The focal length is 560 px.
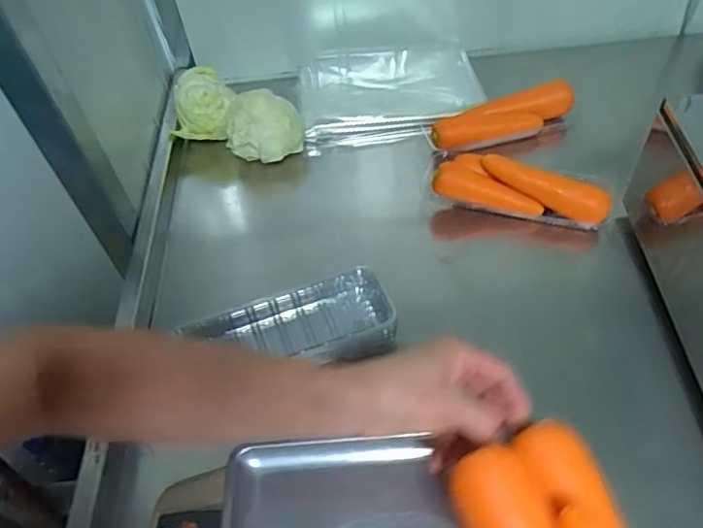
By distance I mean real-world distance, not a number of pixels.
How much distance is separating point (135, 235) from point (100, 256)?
0.08 m

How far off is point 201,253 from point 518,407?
1.05 metres

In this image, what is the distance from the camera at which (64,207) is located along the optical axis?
0.69m

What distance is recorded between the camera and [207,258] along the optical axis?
4.328 feet

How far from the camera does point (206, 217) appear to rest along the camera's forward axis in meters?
1.27

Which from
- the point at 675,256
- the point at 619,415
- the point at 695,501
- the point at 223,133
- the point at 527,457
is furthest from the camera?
the point at 223,133

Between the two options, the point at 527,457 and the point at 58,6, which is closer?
the point at 527,457

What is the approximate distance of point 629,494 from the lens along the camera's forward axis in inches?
20.07

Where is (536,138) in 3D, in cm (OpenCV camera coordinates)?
(28.0, -19.0, 84.8)

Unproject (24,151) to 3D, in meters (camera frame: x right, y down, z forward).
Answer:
(-0.369, -0.127, 0.633)

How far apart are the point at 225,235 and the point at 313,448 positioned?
2.907 feet

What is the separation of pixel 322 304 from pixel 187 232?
2.508 feet

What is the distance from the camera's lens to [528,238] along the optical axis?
0.75 m

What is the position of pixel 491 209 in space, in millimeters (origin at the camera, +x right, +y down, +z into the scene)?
(185, -72, 738)

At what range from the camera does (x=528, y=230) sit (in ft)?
2.43

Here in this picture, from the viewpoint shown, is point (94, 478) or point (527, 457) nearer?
point (527, 457)

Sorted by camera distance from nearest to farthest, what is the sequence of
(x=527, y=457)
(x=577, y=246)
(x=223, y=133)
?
(x=527, y=457) → (x=577, y=246) → (x=223, y=133)

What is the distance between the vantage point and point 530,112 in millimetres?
835

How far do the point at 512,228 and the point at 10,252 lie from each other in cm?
68.6

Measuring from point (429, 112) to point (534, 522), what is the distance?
2.323ft

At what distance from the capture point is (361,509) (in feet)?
1.38

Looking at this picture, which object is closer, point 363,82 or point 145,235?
point 145,235

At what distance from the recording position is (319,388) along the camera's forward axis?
35.5cm
